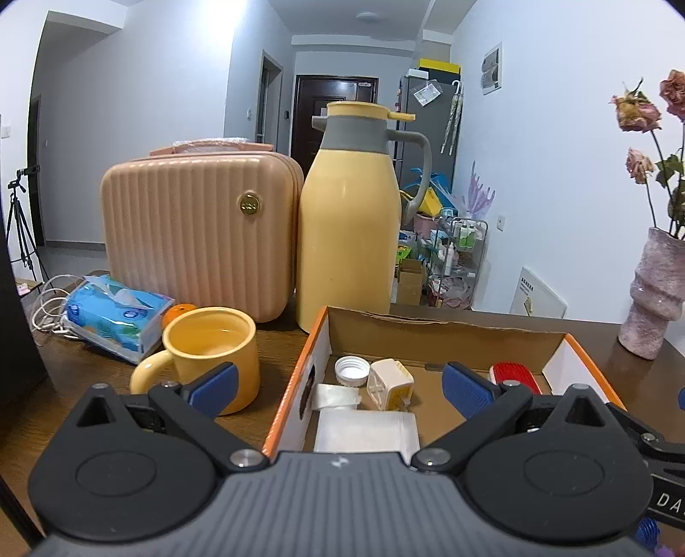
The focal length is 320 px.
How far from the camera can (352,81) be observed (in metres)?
3.818

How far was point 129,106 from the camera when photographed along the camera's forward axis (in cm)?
212.9

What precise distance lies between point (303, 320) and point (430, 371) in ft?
0.608

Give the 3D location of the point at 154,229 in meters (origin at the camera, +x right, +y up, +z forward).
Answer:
(-0.255, 0.077, 0.379)

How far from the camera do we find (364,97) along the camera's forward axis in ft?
12.804

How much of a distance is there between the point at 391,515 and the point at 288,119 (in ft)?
15.208

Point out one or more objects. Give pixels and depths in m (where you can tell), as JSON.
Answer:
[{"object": "yellow mug", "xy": [210, 351]}, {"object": "yellow thermos jug", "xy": [349, 223], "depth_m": 0.375}, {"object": "bottle cap", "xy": [352, 369], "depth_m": 0.352}]

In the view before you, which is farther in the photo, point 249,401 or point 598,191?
point 598,191

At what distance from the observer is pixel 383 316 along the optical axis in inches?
14.54

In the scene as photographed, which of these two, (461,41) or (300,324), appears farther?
(461,41)

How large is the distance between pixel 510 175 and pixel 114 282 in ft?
5.972

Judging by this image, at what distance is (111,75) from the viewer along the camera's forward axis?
6.528 ft

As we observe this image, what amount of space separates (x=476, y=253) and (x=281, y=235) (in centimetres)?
179.6

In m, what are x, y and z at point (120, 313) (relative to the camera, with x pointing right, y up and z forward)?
(-0.265, -0.033, 0.319)

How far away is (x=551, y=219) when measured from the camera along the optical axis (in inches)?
44.54

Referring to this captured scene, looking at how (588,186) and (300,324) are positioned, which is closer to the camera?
(300,324)

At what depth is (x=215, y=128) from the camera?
2224mm

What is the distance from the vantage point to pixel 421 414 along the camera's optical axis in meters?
0.310
